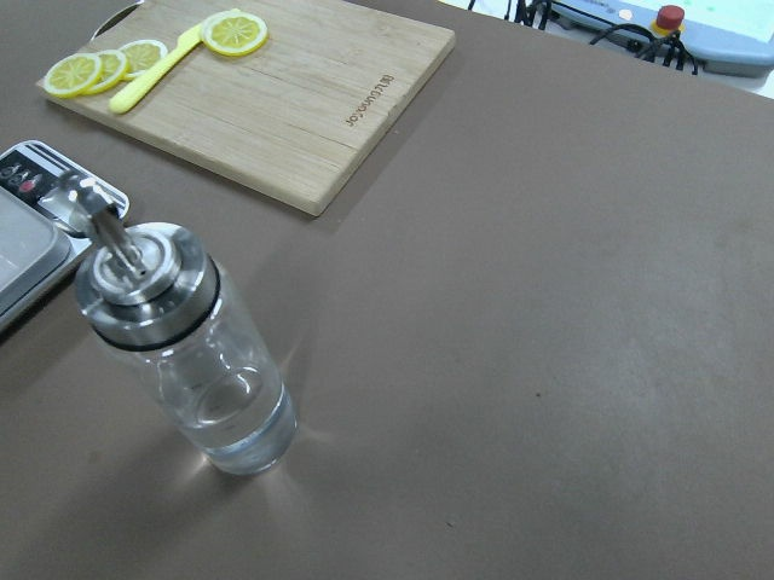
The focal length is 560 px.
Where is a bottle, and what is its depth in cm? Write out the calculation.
Position in the image: (167, 313)
Edge pixels: (122, 363), (226, 274)
Size in pixels = √((226 - 122)² + (363 - 274)²) = 137 px
Physical size ≈ 5.4 cm
Distance from the camera = focal length · physical size / size in pixels = 560 · 5.4 / 137 = 22.1 cm
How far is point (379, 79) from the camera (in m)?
0.497
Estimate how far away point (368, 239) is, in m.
0.423
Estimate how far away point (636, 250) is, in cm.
40.2
